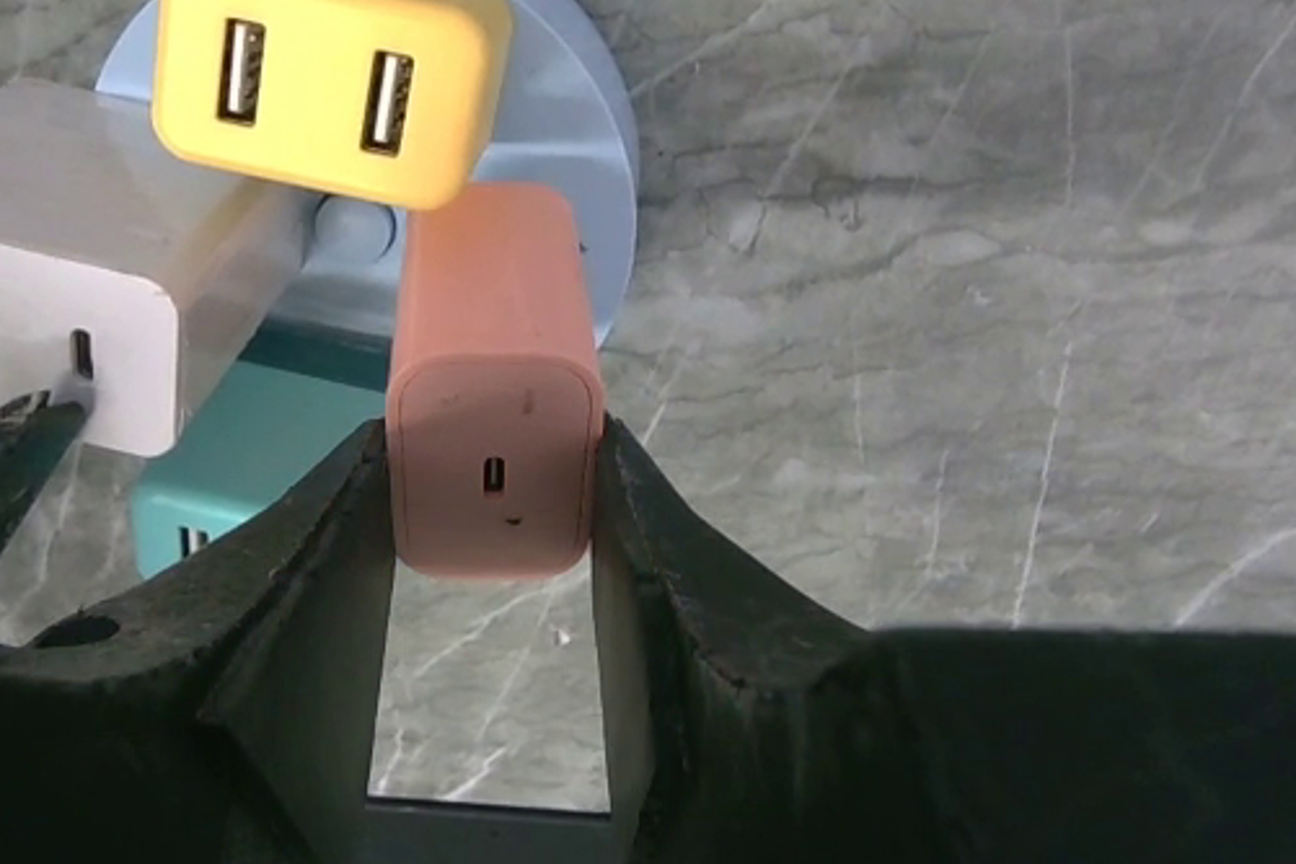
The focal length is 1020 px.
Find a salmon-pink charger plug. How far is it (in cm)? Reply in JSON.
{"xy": [495, 410], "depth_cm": 12.7}
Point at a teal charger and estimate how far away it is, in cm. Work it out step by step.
Location: (298, 391)
Edges: (132, 525), (360, 342)
Size in the image = √((360 - 132)² + (525 - 342)²) = 292 px
True size ≈ 5.1 cm
Depth = focal length × true size / size in the image = 1020 × 5.1 / 292 = 17.8 cm
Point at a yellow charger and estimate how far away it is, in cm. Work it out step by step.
Location: (311, 68)
Edges: (160, 36), (494, 105)
Size in the image = √((494 - 160)² + (105 - 36)²) = 341 px
True size ≈ 4.1 cm
Depth = focal length × true size / size in the image = 1020 × 4.1 / 341 = 12.3 cm
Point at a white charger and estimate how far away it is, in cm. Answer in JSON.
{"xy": [19, 247], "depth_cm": 12.6}
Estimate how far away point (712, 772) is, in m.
0.056
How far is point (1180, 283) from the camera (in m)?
0.204
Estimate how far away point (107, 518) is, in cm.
26.3
